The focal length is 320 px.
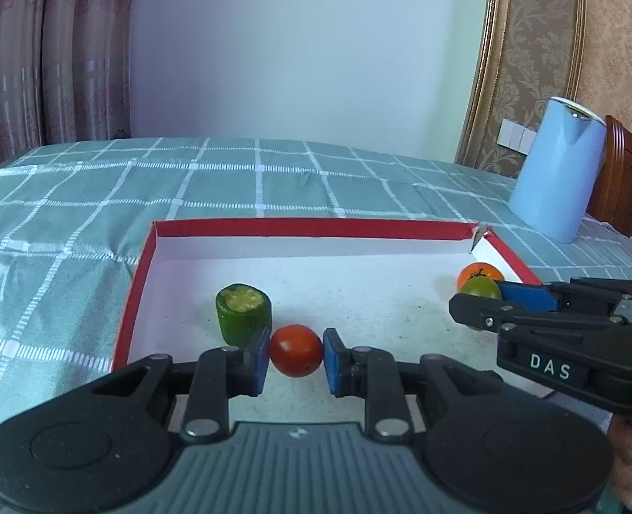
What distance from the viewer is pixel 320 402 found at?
0.164 meters

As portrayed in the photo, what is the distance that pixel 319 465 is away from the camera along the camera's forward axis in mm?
51

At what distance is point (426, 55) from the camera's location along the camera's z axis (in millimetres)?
871

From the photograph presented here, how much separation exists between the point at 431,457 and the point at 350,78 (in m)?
1.097

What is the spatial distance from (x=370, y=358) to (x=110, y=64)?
1.313m

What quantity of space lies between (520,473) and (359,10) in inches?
44.85

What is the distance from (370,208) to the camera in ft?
1.264

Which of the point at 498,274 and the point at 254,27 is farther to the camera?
the point at 254,27

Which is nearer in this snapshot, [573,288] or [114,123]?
[573,288]

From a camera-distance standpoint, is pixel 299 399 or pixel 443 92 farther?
pixel 443 92

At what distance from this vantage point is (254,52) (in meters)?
0.915

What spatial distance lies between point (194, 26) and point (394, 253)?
108.7 centimetres

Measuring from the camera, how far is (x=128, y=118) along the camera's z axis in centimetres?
103.7

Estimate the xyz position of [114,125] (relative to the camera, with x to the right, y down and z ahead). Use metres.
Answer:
(-0.764, -0.507, 0.992)

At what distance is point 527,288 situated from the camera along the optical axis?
184mm

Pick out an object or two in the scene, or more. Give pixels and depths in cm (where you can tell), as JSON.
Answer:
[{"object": "light blue kettle", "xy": [557, 170], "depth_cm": 41.0}, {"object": "checked green tablecloth", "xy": [46, 250], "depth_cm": 21.8}, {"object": "red-rimmed tray", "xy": [307, 227], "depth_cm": 26.4}, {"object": "wooden chair", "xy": [631, 185]}, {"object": "green tomato", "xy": [480, 288], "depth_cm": 19.8}, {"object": "red tomato", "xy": [296, 350], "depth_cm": 13.2}]

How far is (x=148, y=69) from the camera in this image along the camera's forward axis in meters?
0.941

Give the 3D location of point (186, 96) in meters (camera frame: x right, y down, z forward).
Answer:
(-0.463, -0.584, 1.003)
